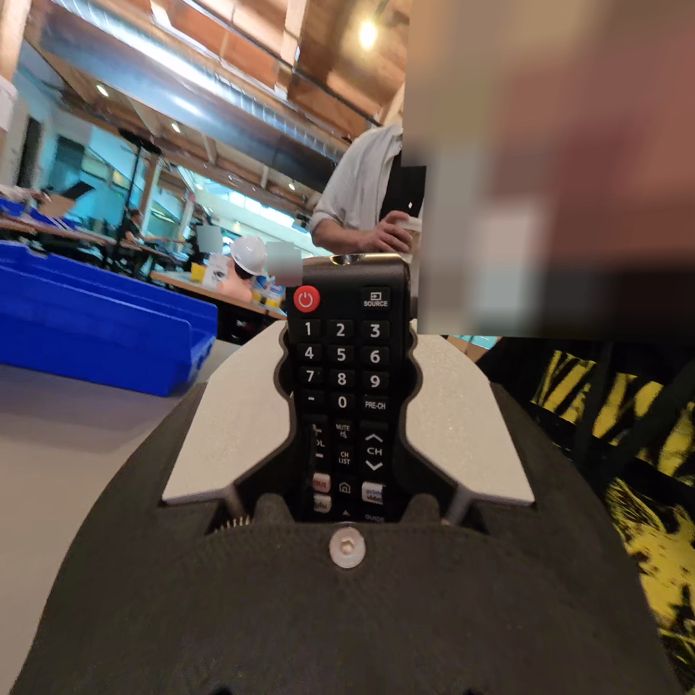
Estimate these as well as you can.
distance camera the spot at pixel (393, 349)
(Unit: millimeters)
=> 98 millimeters
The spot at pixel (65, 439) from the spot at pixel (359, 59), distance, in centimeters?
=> 423 centimeters
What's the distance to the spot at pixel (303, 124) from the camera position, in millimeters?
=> 3348 millimeters
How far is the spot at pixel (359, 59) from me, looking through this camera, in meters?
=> 3.08 meters
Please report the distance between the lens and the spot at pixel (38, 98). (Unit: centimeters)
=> 477 centimeters
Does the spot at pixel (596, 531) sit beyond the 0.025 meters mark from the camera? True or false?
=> true
